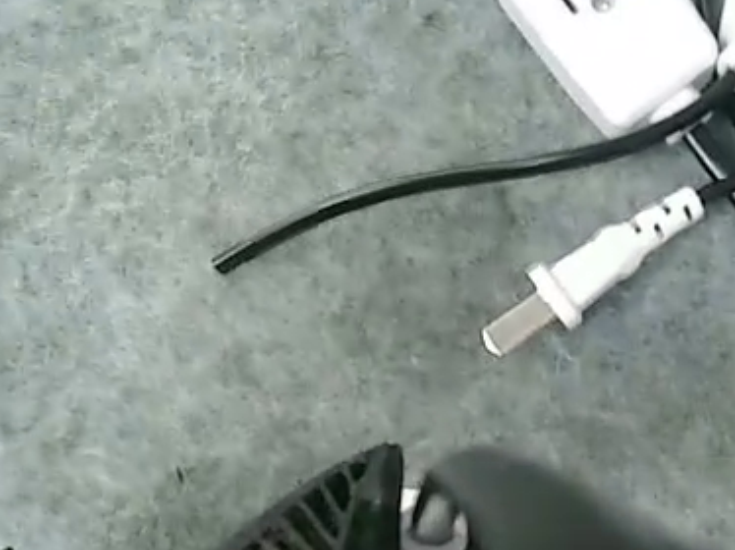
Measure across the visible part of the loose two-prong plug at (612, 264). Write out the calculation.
Actual size ≈ 5.8 cm
Endpoints: (482, 337), (705, 212)
Size in pixels = √((705 - 482)² + (337 - 212)²) = 256 px
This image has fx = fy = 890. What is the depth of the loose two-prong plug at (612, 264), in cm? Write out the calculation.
Distance from the camera = focal length × actual size / size in pixels = 890 × 5.8 / 256 = 20.2 cm
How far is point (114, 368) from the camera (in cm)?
24.9
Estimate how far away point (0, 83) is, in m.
0.273
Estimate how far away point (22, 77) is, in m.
0.271
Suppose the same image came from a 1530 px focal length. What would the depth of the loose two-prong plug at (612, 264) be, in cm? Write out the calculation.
Distance from the camera = focal length × actual size / size in pixels = 1530 × 5.8 / 256 = 34.7 cm
